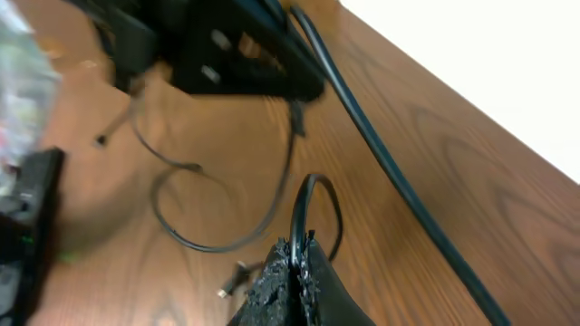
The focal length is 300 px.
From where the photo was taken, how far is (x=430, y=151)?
0.466 meters

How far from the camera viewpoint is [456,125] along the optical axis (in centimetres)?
49.8

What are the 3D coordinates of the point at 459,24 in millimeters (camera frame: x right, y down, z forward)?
(299, -237, 505)

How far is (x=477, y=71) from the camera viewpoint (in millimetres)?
500

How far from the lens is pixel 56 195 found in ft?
1.566

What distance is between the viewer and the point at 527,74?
1.383 ft

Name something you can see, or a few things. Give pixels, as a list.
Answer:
- thin looped black cord [296, 213]

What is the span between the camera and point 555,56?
1.254ft

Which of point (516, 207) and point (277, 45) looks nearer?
point (277, 45)

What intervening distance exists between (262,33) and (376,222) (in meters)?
0.318

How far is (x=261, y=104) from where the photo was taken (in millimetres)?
585

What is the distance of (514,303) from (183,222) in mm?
415

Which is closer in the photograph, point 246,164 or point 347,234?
point 347,234

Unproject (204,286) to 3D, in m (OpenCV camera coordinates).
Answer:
(-0.102, 0.153, 0.358)

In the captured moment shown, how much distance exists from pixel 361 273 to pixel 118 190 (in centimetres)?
39.1

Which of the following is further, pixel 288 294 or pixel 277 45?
pixel 277 45

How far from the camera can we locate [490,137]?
474mm

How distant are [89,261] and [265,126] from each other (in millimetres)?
338
